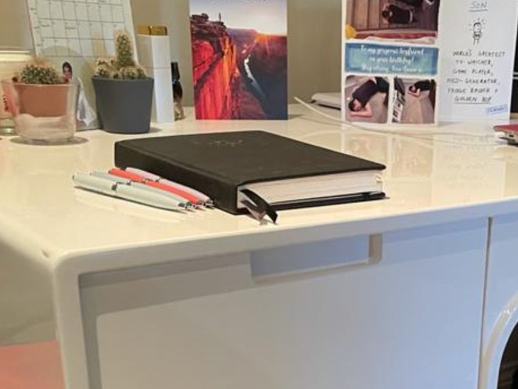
Actual length of the black notebook, please. Use metres. Tell me briefly. Answer: 0.21m.
The photo collage card located at 391,47 vs the black notebook, which is nearer the lens? Tell me briefly. Answer: Closer: the black notebook
